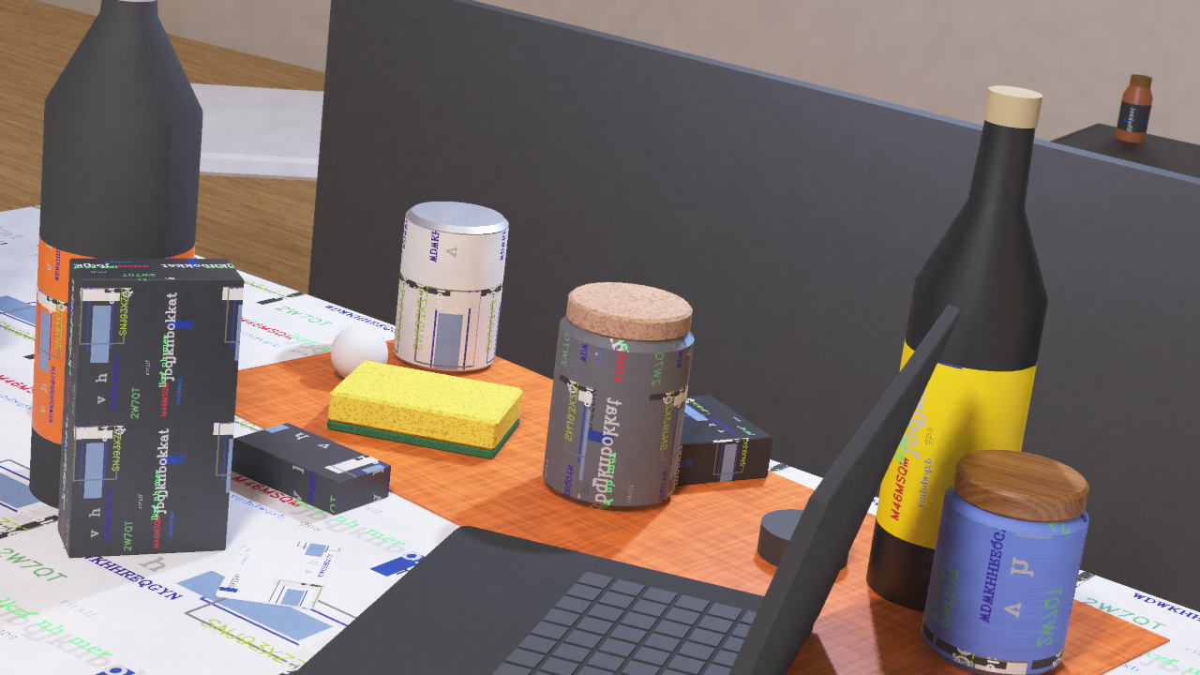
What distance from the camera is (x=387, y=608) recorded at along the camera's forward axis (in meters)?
1.20

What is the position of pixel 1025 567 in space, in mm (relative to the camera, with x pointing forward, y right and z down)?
(1201, 227, 123)

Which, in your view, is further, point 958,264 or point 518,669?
point 958,264

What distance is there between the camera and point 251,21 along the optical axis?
576.7cm

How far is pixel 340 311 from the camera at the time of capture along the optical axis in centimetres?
172.0

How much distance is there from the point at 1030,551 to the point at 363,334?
54.0cm

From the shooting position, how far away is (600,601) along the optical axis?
1233 millimetres

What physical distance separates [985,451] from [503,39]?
0.90 m

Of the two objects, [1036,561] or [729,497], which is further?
[729,497]

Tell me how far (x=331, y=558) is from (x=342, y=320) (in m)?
0.45

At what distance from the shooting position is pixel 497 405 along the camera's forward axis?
1.48 m

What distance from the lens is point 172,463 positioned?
124.5 centimetres

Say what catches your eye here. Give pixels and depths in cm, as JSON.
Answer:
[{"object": "can", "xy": [450, 287], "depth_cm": 158.1}, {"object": "bottle", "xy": [976, 351], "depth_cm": 125.2}]

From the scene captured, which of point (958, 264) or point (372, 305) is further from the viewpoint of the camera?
point (372, 305)

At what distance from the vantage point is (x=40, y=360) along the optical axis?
129.0 centimetres

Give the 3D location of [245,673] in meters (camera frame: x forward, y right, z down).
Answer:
(1.135, -0.179, 0.170)

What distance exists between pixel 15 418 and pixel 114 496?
22.2 cm

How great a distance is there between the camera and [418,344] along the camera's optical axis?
1.60 meters
